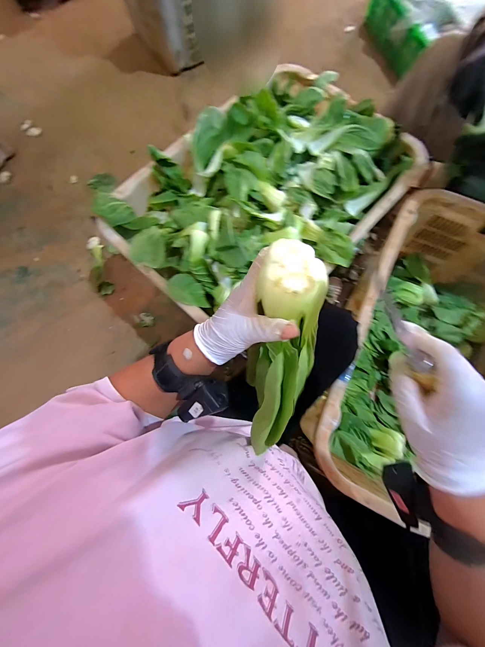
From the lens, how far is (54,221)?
990 mm

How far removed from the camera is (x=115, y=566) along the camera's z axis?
0.453ft

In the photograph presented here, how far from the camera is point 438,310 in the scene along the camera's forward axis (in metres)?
0.730

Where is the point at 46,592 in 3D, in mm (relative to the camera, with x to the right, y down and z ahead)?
(-94, 129, 119)

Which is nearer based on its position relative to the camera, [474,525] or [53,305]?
[474,525]

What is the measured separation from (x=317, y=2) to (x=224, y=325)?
72.80 inches

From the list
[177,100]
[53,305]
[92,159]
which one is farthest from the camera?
[177,100]

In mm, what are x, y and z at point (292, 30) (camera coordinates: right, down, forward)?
(237, -1404, 1190)

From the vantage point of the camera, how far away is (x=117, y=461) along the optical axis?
0.635ft

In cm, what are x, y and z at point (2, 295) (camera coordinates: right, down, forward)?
(-85.1, -10.1, 87.8)

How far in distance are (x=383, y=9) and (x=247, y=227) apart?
4.591 ft

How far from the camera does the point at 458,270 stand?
716mm

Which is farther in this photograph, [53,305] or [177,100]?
[177,100]

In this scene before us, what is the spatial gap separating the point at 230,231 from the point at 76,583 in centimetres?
48.8

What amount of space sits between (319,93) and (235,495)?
0.845 m

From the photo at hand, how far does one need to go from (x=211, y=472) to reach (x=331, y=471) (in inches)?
11.63

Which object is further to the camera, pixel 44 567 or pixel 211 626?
pixel 211 626

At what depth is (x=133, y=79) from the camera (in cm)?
108.5

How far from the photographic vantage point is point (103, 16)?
1174 millimetres

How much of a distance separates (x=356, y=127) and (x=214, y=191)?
0.351 meters

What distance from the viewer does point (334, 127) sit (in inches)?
22.51

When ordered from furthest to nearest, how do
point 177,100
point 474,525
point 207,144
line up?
point 177,100 > point 207,144 > point 474,525

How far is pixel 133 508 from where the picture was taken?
160 mm
